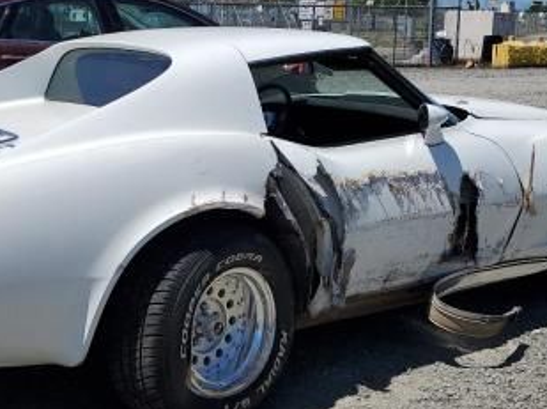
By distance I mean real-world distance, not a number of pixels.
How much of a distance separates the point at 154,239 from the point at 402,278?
1205 millimetres

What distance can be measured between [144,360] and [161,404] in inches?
6.8

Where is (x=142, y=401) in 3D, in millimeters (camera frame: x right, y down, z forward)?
(-439, 658, 3104)

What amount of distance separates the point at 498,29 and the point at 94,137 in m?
29.0

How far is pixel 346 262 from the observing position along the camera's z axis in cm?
361

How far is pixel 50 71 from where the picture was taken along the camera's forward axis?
422cm

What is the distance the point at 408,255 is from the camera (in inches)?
151

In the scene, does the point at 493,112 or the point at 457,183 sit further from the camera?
the point at 493,112

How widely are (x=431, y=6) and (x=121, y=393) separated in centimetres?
2187

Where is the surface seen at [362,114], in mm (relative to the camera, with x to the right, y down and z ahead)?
(375, -382, 4022)

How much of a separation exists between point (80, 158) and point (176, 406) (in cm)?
89

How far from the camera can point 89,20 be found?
7460 millimetres

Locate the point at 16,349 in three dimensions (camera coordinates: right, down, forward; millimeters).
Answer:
(-806, 456, 2908)

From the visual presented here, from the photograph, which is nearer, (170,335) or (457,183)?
(170,335)

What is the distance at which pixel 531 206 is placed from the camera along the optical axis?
4300 mm

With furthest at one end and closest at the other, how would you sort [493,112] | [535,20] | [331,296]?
[535,20]
[493,112]
[331,296]

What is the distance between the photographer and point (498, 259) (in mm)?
4241

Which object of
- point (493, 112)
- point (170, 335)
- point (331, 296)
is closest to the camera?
point (170, 335)

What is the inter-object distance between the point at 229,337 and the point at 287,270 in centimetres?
33

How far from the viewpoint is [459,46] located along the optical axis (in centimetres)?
2806

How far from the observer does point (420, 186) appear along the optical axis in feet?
12.6

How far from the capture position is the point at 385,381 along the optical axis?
12.6ft

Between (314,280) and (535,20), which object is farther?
(535,20)
